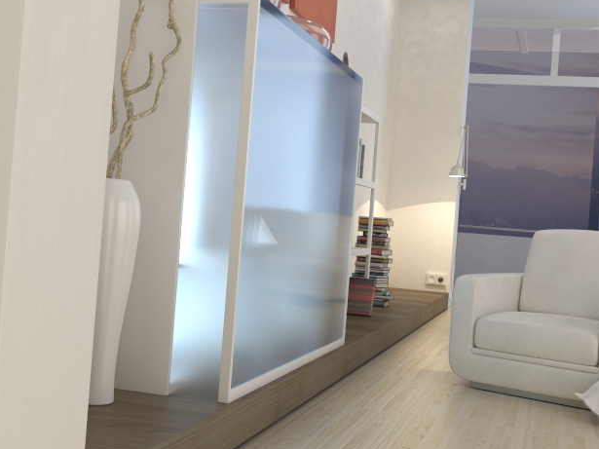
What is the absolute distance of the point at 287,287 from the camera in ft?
11.5

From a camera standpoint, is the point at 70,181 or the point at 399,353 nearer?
the point at 70,181

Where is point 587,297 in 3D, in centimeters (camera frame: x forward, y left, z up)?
(462, -155, -39)

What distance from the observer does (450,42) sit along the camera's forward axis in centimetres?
875

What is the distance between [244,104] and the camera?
2923mm

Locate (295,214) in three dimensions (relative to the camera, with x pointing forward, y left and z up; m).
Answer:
(3.52, 0.02, 0.04)

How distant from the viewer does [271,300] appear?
3297 mm

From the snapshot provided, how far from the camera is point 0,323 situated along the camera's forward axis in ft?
5.39

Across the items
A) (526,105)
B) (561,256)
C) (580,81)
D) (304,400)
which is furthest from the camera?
(526,105)

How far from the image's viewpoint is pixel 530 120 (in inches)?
664

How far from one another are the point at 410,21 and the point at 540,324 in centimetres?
532

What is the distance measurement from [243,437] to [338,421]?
1.94 ft

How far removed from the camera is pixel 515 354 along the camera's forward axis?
4281mm

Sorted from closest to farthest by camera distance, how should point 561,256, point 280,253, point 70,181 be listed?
point 70,181, point 280,253, point 561,256

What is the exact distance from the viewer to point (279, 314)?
11.2 ft

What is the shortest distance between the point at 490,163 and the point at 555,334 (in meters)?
12.7

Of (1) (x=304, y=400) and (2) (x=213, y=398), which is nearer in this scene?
(2) (x=213, y=398)

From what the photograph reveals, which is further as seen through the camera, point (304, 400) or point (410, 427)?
point (304, 400)

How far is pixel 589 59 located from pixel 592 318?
1463 cm

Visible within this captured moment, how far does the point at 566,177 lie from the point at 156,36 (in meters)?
15.4

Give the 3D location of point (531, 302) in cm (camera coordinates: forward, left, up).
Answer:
(480, -130, -44)

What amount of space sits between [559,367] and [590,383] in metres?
0.17

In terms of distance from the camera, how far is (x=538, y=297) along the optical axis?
4.78 meters
